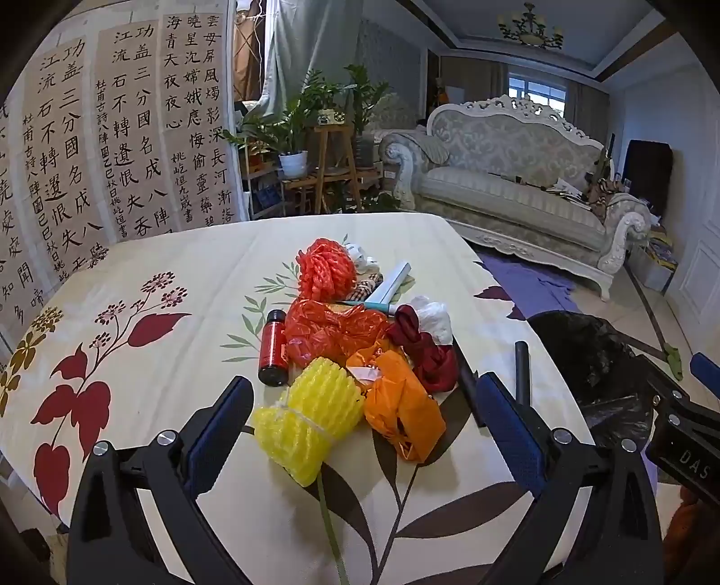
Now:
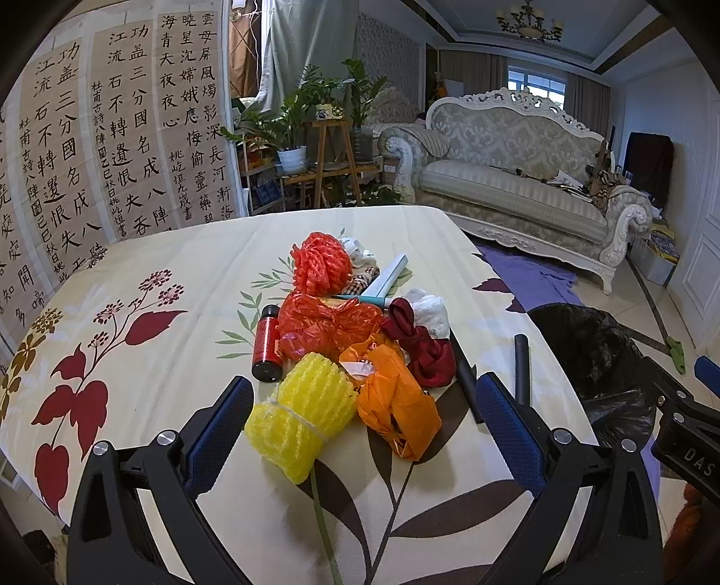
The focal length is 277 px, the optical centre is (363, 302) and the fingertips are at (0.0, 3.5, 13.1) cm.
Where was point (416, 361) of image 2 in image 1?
[420, 366]
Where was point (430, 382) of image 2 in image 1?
[434, 387]
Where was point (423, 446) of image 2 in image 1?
[428, 449]
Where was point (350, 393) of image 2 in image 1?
[357, 397]
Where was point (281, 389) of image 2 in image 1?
[291, 393]
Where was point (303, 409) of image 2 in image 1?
[313, 413]
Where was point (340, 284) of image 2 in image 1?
[344, 290]
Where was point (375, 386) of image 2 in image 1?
[383, 391]
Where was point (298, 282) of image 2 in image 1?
[303, 288]
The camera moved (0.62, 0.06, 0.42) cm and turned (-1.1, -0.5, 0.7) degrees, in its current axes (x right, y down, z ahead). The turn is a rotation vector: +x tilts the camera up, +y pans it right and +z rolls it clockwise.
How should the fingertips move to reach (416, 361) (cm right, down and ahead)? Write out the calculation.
Same point in image 1: (420, 366)
Lens distortion: small
Without the rotation = (420, 366) rotated by (1.1, 0.5, -0.7) degrees = (423, 360)
Disparity in x = 423 - 416 = 7 px, too small to triangulate
Depth ≈ 18.9 cm
Right of the camera = (x - centre x) × depth / focal length = (416 - 363) × 18.9 / 277 = 3.6 cm
Down from the camera = (y - centre y) × depth / focal length = (361 - 302) × 18.9 / 277 = 4.0 cm
From the fingertips = (right, down, depth) - fingertips = (3.6, 4.0, 18.9) - (0.0, 3.5, 13.1) = (3.6, 0.5, 5.8) cm
Between the fingers? no
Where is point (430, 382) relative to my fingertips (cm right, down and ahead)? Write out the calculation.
Same point in image 1: (434, 387)
Lens distortion: small
Without the rotation = (434, 387) rotated by (1.1, 0.5, -0.7) degrees = (437, 381)
Disparity in x = 437 - 430 = 7 px, too small to triangulate
Depth ≈ 17.8 cm
Right of the camera ≈ 4.5 cm
Down from the camera ≈ 5.4 cm
From the fingertips = (right, down, depth) - fingertips = (4.5, 5.4, 17.8) - (0.0, 3.5, 13.1) = (4.5, 1.9, 4.7) cm
Between the fingers? no
